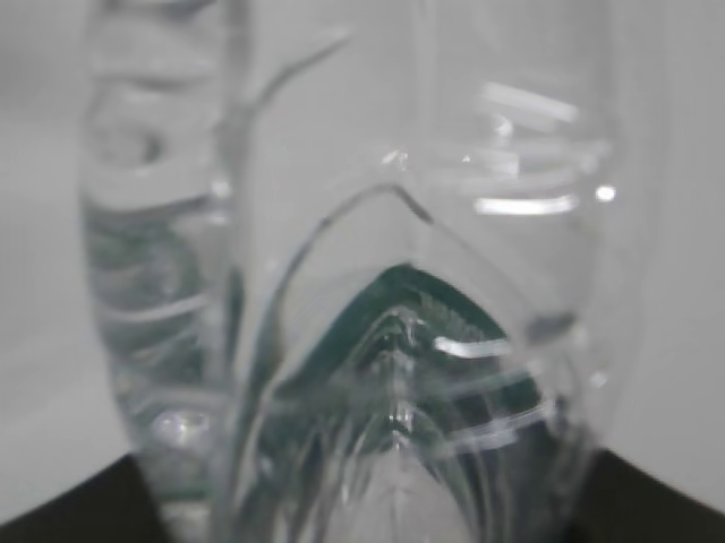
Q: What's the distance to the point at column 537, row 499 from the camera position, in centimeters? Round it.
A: 7 cm
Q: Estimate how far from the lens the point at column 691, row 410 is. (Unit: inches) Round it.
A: 12 in
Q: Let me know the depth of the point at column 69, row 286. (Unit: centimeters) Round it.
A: 23 cm
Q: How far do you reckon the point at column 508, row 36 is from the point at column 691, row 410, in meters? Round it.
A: 0.24 m
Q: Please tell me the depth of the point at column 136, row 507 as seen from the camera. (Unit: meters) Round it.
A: 0.06 m
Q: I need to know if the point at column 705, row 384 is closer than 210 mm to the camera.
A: nope
